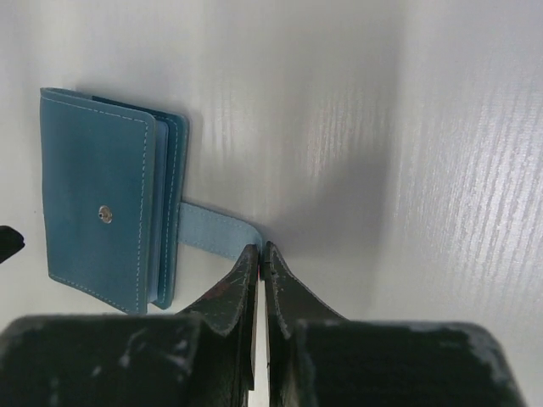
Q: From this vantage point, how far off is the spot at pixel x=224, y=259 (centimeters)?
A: 16 cm.
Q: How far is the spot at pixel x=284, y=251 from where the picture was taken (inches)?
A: 6 in.
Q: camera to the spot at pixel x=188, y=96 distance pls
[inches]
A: 6 in.
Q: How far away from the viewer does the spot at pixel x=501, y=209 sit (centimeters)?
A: 11 cm.
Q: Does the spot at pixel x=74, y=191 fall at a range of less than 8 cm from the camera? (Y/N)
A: N.
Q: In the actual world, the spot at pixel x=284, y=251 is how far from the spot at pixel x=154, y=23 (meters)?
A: 0.12 m.
